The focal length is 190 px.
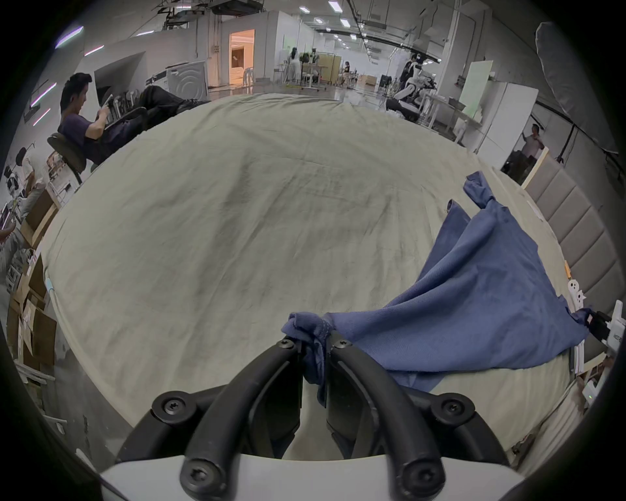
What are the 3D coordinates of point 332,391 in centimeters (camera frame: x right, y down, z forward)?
(1.0, 7.0, 7.6)

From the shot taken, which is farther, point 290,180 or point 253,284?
point 290,180

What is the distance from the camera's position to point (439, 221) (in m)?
0.23

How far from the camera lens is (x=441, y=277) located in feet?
0.51

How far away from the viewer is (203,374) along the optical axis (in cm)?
10.6

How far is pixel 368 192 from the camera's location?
24.7 cm

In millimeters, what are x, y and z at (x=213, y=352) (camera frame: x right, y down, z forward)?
(-77, 78, 117)

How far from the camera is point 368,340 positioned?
128 millimetres

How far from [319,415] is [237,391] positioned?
90 mm

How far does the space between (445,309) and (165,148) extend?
58.8 cm

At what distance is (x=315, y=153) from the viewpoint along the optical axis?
0.992ft

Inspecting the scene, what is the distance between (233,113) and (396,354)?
69.5 cm

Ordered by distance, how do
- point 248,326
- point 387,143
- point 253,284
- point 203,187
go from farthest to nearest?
1. point 387,143
2. point 203,187
3. point 253,284
4. point 248,326

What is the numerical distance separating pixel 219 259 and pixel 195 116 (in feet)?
2.17

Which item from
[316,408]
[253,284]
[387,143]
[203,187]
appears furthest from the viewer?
[387,143]

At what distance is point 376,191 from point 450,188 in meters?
0.21

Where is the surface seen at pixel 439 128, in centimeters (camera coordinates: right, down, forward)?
(308.7, -302.3, 319.3)

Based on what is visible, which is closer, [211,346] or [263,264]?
[211,346]

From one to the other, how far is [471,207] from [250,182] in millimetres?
414

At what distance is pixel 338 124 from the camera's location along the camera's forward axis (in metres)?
0.44

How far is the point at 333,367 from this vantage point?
7.7 cm

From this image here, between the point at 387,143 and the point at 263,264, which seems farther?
the point at 387,143

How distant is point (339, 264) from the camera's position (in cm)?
17.5
